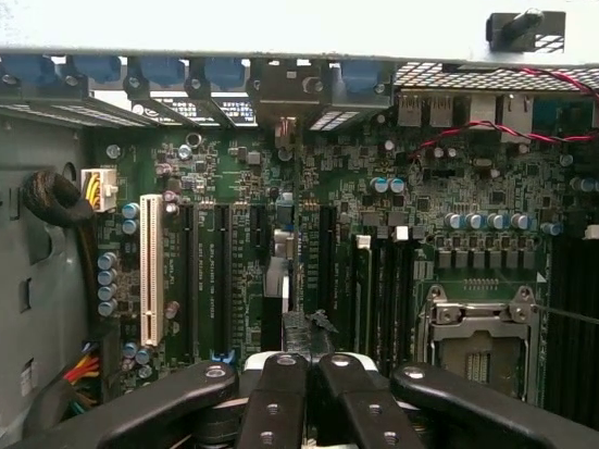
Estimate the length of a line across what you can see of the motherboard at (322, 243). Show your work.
Physical span ≈ 27.3 cm
Opposite edges: (98, 236), (551, 251)
Apparent span = sqrt((551 - 98)^2 + (251 - 236)^2) = 453 px
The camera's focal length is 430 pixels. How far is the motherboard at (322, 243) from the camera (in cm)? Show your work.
Distance from the camera = focal length * physical span / apparent span = 430 * 27.3 / 453 = 25.9 cm
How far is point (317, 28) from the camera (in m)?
0.101
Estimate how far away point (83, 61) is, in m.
0.127
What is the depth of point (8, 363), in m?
0.181
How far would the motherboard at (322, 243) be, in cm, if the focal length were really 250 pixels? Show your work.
Distance from the camera = focal length * physical span / apparent span = 250 * 27.3 / 453 = 15.1 cm
